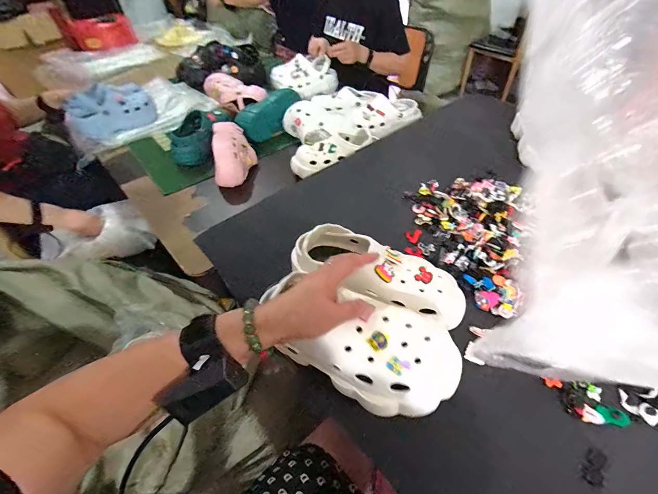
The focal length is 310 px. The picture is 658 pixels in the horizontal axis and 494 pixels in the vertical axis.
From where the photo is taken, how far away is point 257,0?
1.835 m

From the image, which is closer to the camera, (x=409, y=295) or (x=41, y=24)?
(x=409, y=295)

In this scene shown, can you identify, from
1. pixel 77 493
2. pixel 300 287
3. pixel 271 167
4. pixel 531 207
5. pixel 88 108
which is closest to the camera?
pixel 300 287

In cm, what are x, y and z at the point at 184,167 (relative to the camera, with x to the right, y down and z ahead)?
(-44.4, -24.5, 99.6)

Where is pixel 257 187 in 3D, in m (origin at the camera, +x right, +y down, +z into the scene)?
(-0.189, -0.161, 0.862)

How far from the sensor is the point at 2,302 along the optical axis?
0.655 metres

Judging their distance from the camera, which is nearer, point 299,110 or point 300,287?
point 300,287

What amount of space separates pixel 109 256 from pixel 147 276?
314 mm

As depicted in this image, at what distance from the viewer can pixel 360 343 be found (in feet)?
1.180

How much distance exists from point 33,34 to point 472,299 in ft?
8.103

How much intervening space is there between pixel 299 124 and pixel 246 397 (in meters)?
0.781

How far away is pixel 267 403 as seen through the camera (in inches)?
26.22

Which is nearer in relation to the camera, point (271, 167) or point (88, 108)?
point (271, 167)

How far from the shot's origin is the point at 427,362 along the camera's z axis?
338 millimetres

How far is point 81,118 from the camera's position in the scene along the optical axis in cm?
99.1

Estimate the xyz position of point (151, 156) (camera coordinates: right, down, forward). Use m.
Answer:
(-0.552, -0.282, 1.011)

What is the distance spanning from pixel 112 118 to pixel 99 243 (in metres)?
0.396

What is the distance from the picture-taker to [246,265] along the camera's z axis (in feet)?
2.607

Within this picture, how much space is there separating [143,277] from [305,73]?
2.995 ft

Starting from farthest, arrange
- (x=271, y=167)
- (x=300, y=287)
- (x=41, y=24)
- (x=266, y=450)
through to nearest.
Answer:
(x=41, y=24)
(x=271, y=167)
(x=266, y=450)
(x=300, y=287)

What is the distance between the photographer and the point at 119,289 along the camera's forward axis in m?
0.794

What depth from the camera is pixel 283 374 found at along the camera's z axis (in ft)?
2.245

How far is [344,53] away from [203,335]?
1281 mm
